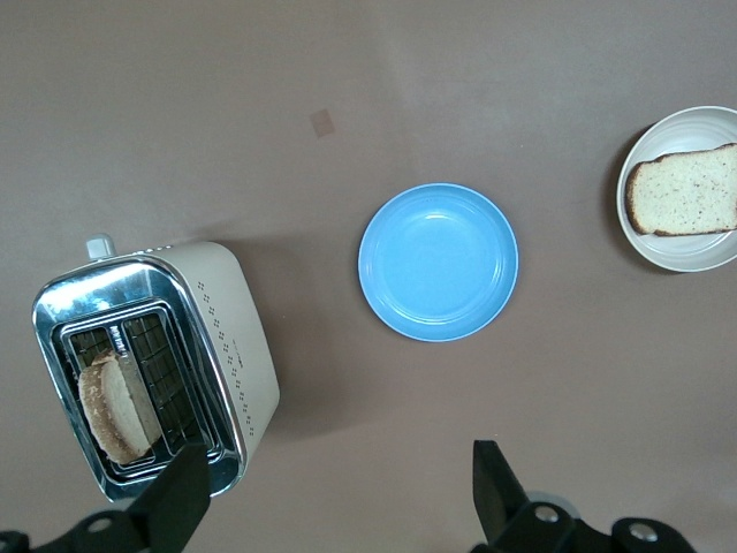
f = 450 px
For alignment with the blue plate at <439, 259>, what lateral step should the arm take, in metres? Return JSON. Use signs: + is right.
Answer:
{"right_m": 0.095}
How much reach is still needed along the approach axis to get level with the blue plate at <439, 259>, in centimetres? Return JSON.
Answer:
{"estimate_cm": 40.9}
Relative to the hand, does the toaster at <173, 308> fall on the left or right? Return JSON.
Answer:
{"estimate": "left"}
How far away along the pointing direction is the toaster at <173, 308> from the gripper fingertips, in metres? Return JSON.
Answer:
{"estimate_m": 0.241}
